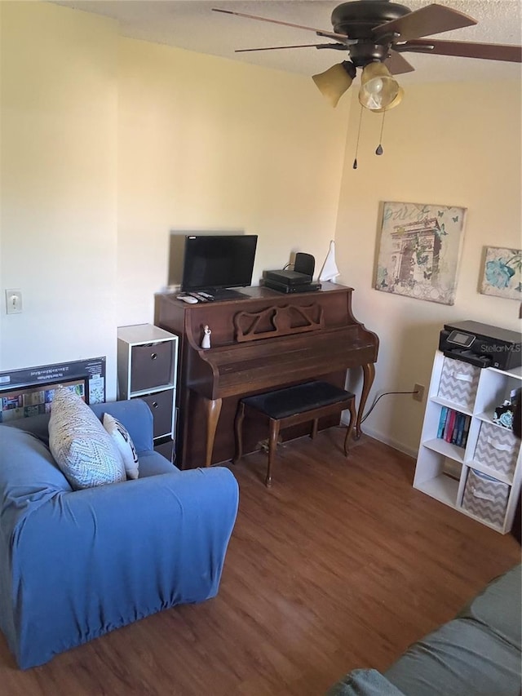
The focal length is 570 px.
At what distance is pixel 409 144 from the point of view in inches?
142

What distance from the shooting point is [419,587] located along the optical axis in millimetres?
2660

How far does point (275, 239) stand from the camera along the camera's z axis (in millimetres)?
3814

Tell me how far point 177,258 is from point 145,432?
110 centimetres

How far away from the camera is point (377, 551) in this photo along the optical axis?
2.89m

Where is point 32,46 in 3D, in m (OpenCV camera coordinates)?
(-0.93, -1.23, 2.33)

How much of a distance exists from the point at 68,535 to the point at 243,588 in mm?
950

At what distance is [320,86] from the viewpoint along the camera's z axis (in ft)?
6.33

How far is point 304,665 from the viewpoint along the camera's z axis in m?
2.17

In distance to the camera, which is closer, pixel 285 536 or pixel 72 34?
pixel 72 34

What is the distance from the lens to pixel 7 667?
2039 mm

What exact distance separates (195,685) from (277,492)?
137 cm

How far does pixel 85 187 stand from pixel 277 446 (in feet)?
6.89

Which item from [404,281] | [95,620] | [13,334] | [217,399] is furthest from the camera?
[404,281]

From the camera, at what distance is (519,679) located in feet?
5.34

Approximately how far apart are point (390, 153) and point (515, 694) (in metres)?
3.11

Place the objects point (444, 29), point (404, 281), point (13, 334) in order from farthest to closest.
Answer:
point (404, 281), point (13, 334), point (444, 29)

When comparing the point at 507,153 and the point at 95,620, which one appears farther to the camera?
the point at 507,153

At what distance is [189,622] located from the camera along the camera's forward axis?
233 cm

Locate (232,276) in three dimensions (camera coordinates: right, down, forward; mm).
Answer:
(-174, -431, 3422)

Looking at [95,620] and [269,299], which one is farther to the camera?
[269,299]

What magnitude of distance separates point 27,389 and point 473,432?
2.36 m

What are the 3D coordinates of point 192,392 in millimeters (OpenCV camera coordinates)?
(-391, 250, 3234)
